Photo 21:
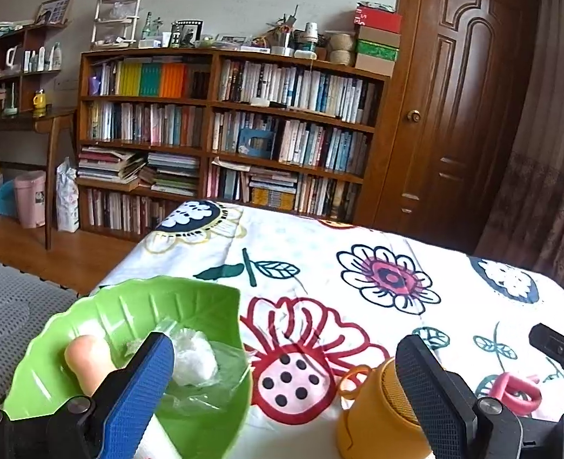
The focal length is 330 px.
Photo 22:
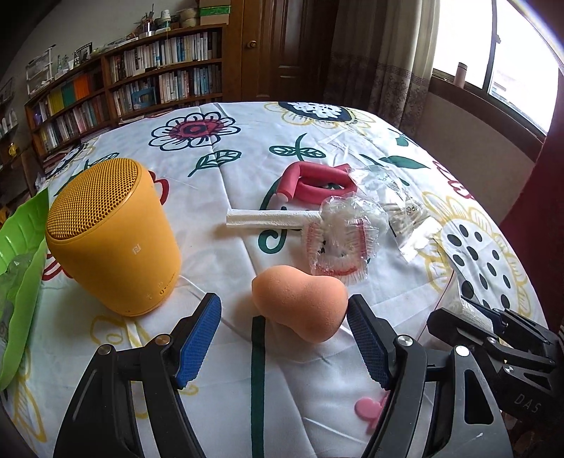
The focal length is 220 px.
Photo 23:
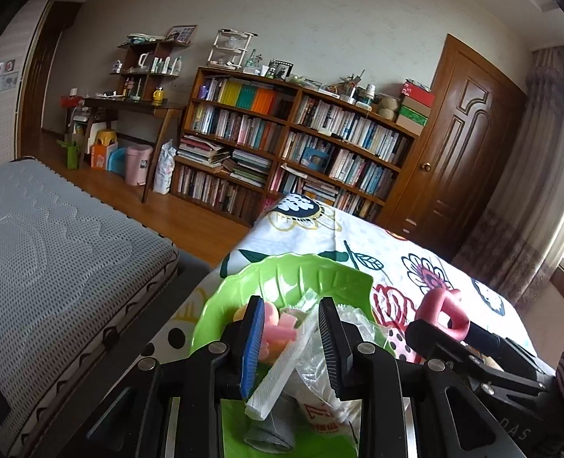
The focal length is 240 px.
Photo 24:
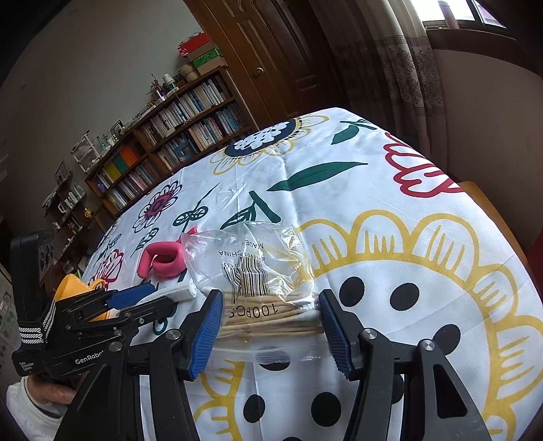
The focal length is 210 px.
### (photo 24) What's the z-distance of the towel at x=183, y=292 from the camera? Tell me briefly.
Around 0.167m.

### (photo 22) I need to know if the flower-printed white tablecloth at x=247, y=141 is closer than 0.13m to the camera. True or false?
False

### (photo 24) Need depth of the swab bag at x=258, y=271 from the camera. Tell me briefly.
The depth is 0.115m.

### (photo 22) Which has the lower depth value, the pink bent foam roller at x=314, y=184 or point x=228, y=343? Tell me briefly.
point x=228, y=343

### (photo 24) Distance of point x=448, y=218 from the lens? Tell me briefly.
Close to 0.115m.

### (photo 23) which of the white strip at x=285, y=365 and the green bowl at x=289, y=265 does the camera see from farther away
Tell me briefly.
Farther: the green bowl

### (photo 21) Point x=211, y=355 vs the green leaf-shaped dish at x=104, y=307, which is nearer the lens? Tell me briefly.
Point x=211, y=355 is closer.

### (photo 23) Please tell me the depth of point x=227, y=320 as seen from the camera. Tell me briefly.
It's about 0.180m away.

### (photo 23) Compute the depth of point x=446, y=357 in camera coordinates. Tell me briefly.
0.084m from the camera.

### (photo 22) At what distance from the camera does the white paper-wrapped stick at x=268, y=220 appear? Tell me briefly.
Roughly 0.166m.

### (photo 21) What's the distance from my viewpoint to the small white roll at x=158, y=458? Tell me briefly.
The small white roll at x=158, y=458 sits about 0.147m away.

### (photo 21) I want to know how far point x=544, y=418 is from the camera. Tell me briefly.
Around 0.229m.

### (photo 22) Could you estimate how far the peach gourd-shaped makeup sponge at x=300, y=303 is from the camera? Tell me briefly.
Somewhere near 0.104m.

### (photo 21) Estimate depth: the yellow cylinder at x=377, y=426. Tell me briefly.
About 0.168m from the camera.

